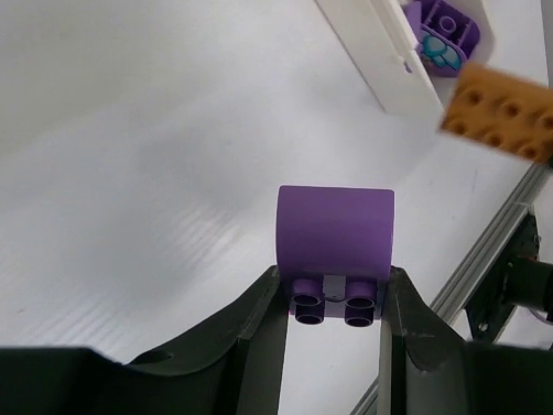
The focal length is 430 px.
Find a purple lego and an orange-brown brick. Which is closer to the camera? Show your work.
Purple lego: at (333, 231), depth ≈ 12.2 cm
Orange-brown brick: at (521, 117), depth ≈ 17.3 cm
Compare the depths: 12.2 < 17.3
Closer: purple lego
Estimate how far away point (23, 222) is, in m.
0.190
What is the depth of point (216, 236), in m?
0.261
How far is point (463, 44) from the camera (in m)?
0.339
